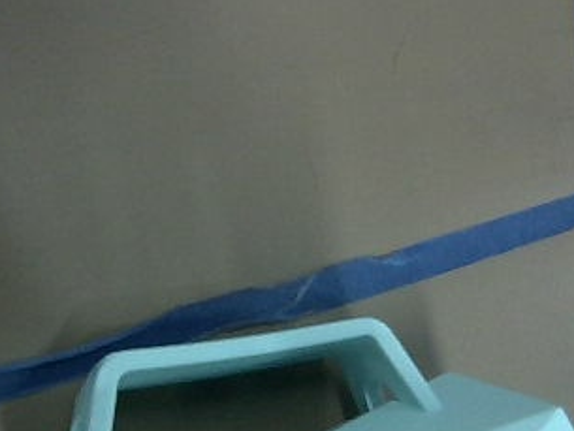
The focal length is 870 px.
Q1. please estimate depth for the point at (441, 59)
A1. The depth is 22.8cm.

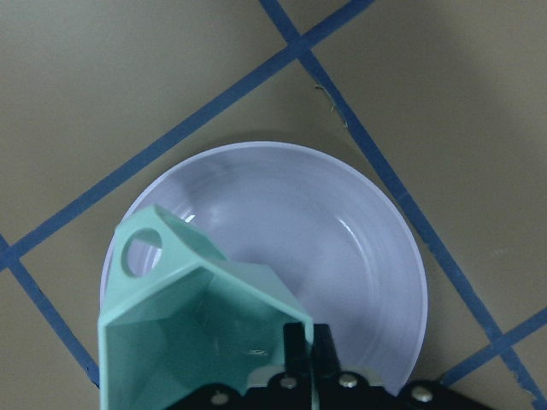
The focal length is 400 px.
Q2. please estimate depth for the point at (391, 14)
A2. The depth is 25.1cm.

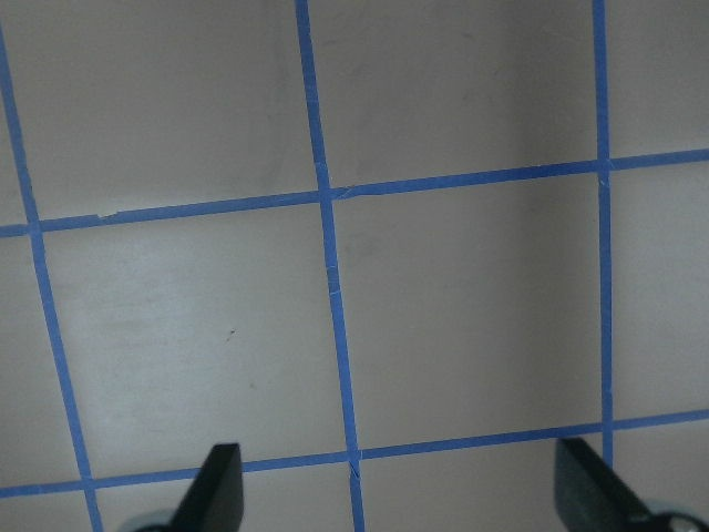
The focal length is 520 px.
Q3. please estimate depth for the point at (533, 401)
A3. The depth is 47.1cm.

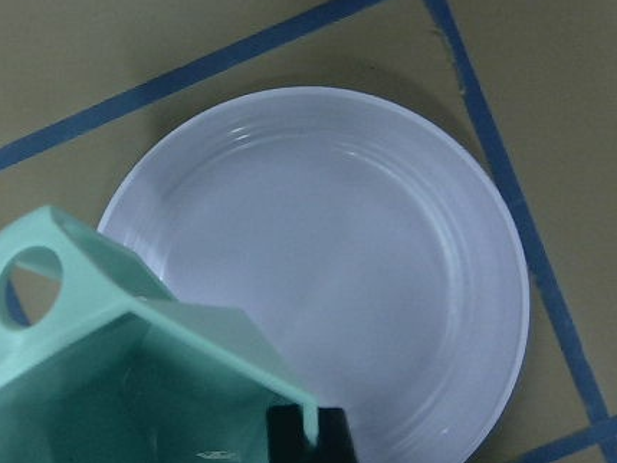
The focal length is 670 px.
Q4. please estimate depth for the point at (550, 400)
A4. The depth is 34.0cm.

